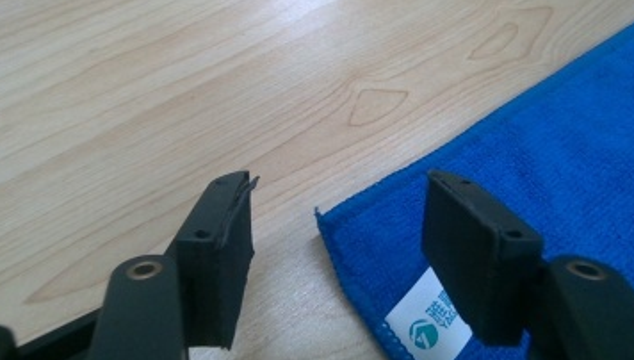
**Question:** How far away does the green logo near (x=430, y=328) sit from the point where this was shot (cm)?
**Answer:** It's roughly 12.1 centimeters from the lens.

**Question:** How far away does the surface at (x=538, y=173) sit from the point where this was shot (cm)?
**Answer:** It's roughly 14.9 centimeters from the lens.

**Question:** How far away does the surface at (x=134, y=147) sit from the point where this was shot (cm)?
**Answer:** It's roughly 14.5 centimeters from the lens.

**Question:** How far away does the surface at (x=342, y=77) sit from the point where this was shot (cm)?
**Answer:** It's roughly 16.8 centimeters from the lens.

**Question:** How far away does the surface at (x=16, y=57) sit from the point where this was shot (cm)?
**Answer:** It's roughly 16.2 centimeters from the lens.

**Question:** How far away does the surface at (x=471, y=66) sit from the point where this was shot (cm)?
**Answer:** It's roughly 17.5 centimeters from the lens.

